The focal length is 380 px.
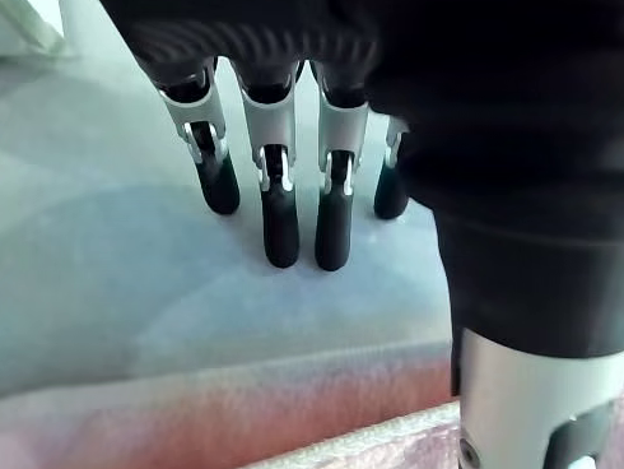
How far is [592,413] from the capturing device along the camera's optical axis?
5.7 cm

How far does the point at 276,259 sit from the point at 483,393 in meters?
0.08

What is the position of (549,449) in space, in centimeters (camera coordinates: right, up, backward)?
(4.1, -3.7, -6.2)

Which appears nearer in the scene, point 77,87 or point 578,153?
point 578,153

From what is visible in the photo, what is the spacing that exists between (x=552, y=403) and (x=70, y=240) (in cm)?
14.4

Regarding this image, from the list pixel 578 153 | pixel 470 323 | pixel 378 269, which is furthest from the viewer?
pixel 378 269

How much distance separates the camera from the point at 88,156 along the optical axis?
131 mm

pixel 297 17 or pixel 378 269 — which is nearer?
pixel 297 17

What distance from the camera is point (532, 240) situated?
0.152 feet

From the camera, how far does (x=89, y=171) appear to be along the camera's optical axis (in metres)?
0.13

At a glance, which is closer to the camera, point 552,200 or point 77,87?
point 552,200

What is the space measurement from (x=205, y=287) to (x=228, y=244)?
0.02 m

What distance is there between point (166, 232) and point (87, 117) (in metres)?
0.04

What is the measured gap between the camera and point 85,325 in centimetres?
13.0

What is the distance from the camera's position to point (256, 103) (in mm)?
114

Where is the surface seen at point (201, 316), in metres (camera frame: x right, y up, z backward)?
(-0.036, -0.027, -0.131)

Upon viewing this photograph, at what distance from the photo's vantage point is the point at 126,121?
134 millimetres

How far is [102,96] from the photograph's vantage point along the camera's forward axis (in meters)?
0.14

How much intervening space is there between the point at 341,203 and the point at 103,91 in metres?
0.09

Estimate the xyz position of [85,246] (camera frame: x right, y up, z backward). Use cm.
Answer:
(-7.5, -0.4, -13.8)

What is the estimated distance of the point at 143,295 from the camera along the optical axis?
0.13 m

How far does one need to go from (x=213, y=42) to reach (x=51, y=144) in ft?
0.27

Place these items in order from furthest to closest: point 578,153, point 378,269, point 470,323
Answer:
point 378,269 → point 470,323 → point 578,153
